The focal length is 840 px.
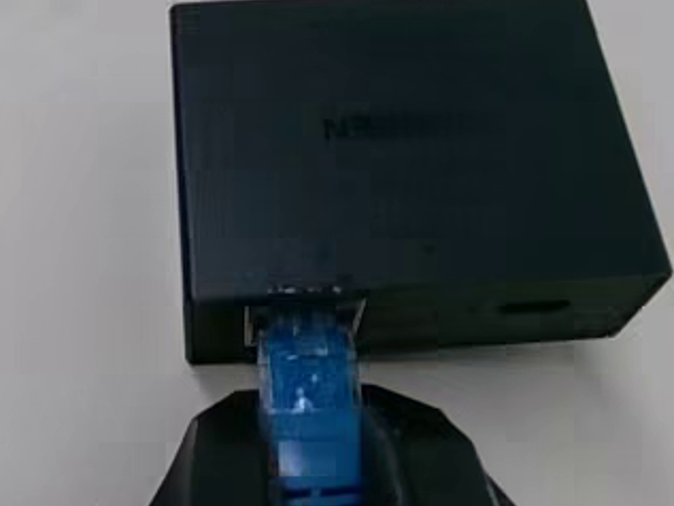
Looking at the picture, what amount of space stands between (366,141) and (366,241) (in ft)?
0.041

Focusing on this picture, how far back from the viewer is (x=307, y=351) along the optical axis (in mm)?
87

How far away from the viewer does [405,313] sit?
0.318 feet

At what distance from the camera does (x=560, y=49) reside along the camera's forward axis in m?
0.107

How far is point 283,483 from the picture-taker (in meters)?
0.080

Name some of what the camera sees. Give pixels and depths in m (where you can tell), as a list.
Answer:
- cable (313, 447)
- box (405, 149): 0.098 m

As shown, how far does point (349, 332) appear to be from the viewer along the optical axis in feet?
0.299

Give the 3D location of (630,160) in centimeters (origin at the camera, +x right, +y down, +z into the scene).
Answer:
(3.3, -1.0, 10.1)

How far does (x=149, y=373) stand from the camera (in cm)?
10.5

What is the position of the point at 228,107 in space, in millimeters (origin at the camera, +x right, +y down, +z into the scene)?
(-13, -17, 98)

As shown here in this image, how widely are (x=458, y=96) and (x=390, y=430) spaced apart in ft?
0.140

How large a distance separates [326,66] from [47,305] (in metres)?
0.046

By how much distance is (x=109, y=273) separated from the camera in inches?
4.33

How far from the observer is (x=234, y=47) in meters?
0.102
